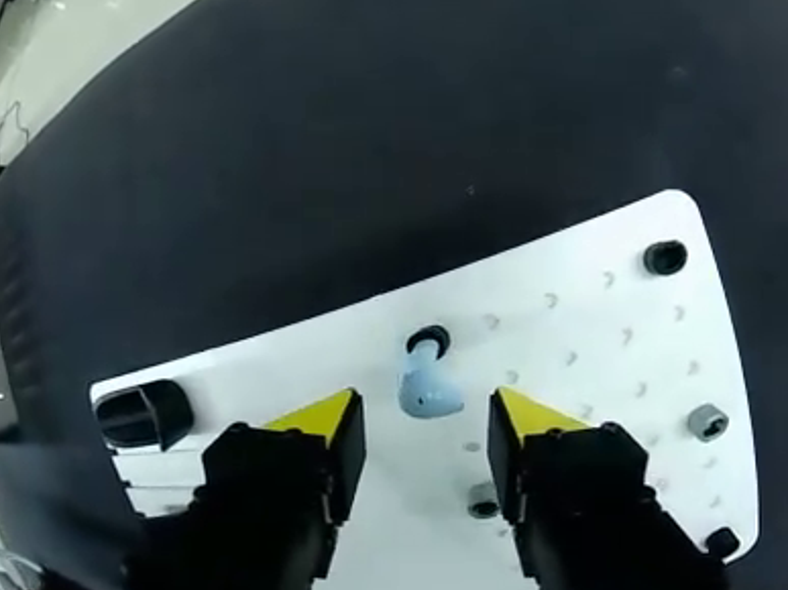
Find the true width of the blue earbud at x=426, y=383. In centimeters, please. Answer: roughly 1.4 cm
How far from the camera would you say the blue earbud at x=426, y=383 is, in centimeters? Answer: roughly 10.9 cm
